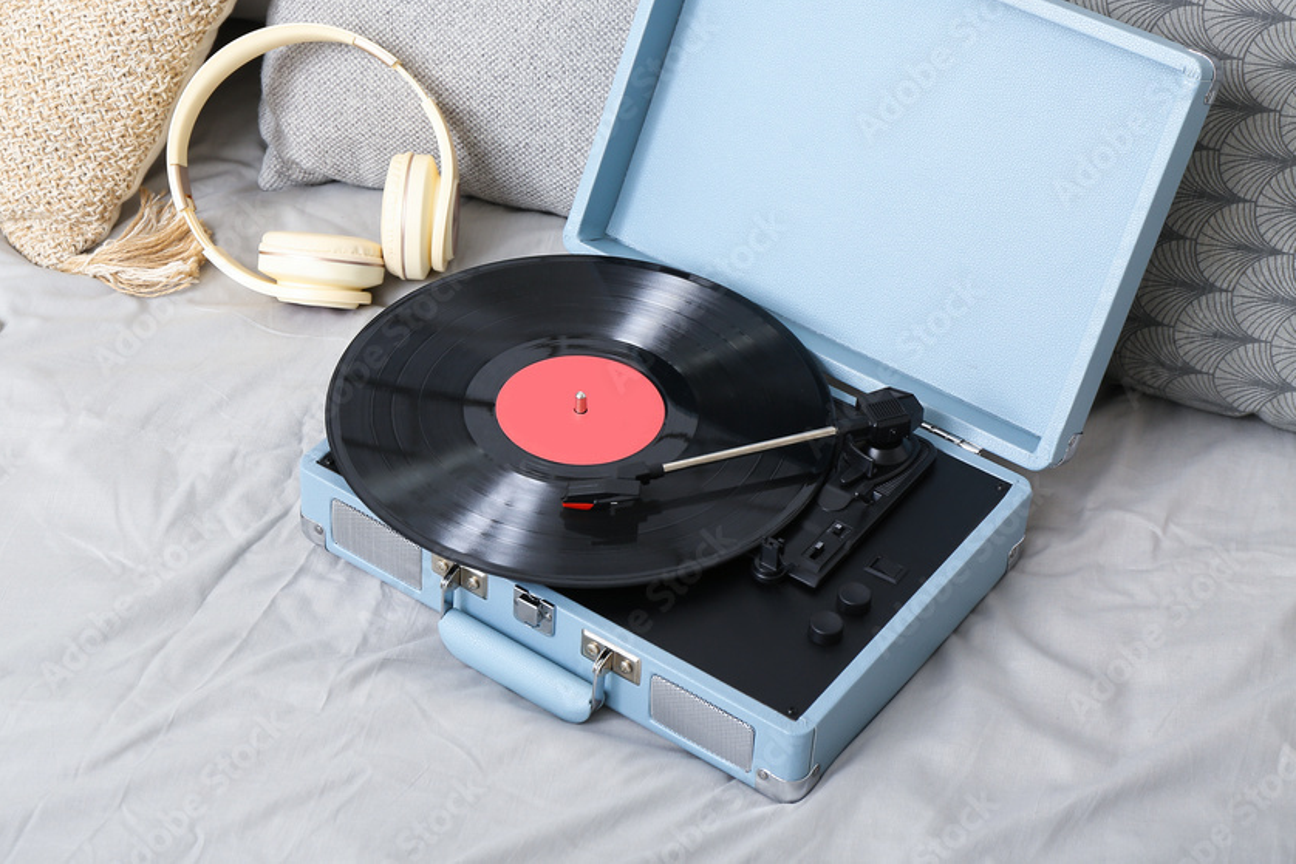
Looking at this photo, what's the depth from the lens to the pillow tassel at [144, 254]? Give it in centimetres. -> Approximately 139.4 centimetres.
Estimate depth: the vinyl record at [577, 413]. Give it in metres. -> The camera is 1.191 metres from the vinyl record at [577, 413].
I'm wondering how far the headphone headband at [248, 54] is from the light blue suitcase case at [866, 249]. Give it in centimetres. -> Estimated: 42.9 centimetres.
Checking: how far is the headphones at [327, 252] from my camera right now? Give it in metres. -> Its depth is about 1.329 metres.
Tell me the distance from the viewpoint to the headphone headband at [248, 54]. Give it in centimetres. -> Depth: 138.0 centimetres.
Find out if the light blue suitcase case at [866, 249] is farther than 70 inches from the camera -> No
